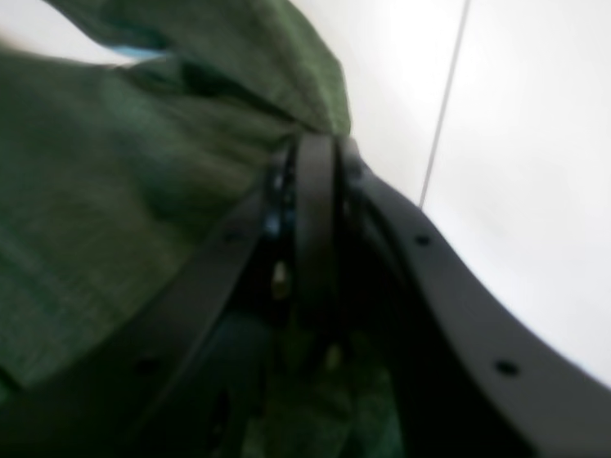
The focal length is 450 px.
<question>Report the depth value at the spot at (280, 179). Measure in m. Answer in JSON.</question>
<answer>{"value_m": 0.10}</answer>
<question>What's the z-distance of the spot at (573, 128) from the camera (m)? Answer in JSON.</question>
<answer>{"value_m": 0.16}</answer>
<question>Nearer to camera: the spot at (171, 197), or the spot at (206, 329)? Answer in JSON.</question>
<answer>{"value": "spot at (206, 329)"}</answer>
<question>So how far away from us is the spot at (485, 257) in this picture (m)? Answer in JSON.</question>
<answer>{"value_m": 0.17}</answer>
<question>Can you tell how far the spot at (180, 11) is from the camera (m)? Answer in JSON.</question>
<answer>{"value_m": 0.15}</answer>
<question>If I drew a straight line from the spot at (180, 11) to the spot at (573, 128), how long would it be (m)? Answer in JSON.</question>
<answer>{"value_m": 0.15}</answer>
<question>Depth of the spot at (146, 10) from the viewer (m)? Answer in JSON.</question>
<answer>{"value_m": 0.15}</answer>
